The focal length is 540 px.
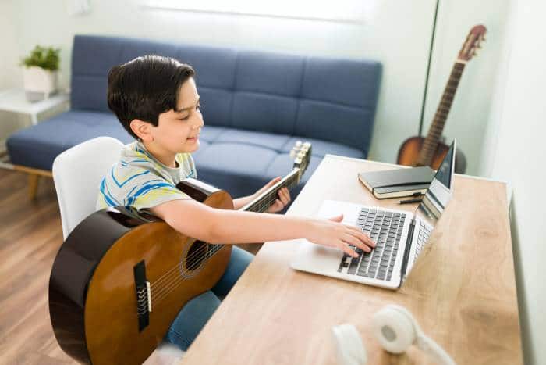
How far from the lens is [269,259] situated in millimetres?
1221

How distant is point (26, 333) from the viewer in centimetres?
199

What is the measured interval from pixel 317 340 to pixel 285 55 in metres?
2.17

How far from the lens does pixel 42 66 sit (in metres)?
3.19

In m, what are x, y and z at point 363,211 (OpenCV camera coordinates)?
(0.24, 0.08, 1.43)

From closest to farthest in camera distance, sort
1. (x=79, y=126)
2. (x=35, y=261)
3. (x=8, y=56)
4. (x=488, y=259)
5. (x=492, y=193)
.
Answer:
(x=488, y=259), (x=492, y=193), (x=35, y=261), (x=79, y=126), (x=8, y=56)

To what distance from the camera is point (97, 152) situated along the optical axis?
147 centimetres

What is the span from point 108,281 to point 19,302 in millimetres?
1242

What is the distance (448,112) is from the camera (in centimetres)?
259

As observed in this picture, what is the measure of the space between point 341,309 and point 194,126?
0.59 metres

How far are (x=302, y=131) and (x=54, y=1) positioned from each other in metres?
1.80

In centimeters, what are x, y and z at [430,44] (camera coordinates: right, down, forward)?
(80, -70, 276)

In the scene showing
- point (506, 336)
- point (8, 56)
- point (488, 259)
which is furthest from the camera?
point (8, 56)

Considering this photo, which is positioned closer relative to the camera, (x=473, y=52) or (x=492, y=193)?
(x=492, y=193)

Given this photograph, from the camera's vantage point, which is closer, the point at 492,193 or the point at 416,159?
the point at 492,193

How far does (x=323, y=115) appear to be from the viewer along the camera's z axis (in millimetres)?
2844

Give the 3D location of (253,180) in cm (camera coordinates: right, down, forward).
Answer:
(-9, -1, 248)

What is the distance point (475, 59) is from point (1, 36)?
9.36 ft

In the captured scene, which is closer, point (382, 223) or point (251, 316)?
point (251, 316)

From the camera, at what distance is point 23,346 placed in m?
1.93

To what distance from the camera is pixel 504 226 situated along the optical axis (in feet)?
4.57

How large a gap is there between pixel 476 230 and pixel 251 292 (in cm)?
62

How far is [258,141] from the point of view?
2.81 metres
